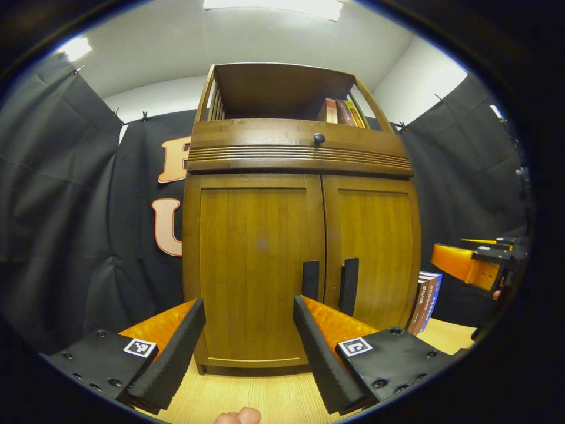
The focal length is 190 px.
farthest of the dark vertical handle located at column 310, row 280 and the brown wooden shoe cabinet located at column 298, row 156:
The brown wooden shoe cabinet
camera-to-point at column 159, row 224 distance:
77.7 centimeters
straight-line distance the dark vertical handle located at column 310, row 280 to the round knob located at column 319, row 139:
32.8 centimeters
